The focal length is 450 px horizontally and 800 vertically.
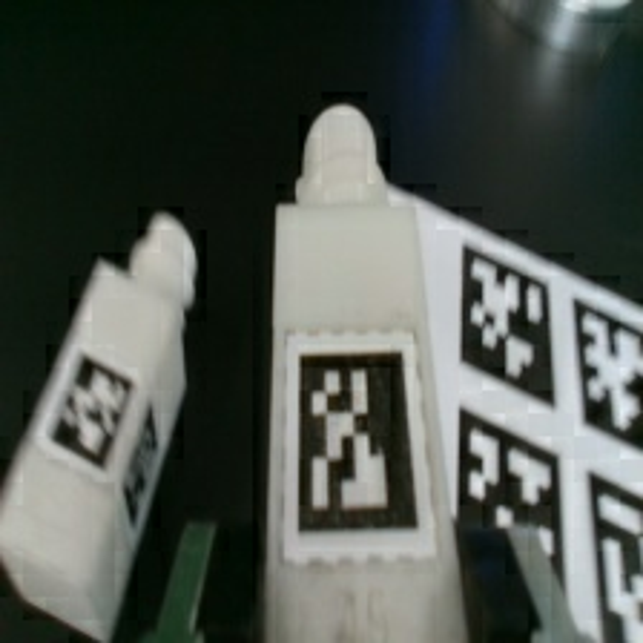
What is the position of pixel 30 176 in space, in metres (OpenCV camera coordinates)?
(-0.143, -0.038, 0.219)

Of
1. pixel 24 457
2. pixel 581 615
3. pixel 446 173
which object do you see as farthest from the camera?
pixel 446 173

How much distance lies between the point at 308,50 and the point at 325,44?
13 mm

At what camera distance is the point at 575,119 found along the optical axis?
315 millimetres

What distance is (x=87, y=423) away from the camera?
0.489ft

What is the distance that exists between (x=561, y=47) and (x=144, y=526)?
0.335m

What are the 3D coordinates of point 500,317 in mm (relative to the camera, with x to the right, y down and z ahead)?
(90, 0, 235)

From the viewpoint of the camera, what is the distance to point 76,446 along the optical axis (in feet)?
0.478

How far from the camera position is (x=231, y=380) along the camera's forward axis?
0.646 feet

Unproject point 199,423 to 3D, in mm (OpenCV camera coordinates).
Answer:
(-52, 25, 188)

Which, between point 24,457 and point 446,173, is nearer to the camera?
point 24,457

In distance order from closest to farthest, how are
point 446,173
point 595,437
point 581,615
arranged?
point 581,615 < point 595,437 < point 446,173

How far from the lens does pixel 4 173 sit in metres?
0.217

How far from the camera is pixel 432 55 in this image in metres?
0.314

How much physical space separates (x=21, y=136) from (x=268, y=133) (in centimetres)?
12.4

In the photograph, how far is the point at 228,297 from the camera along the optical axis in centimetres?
21.2

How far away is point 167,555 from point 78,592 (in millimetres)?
36

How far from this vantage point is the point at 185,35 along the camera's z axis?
0.277 meters

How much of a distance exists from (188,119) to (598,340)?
0.231m

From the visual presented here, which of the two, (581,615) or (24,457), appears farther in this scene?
(581,615)

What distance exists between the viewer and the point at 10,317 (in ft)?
0.627

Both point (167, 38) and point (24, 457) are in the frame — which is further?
point (167, 38)

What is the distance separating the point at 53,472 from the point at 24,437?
0.149 feet
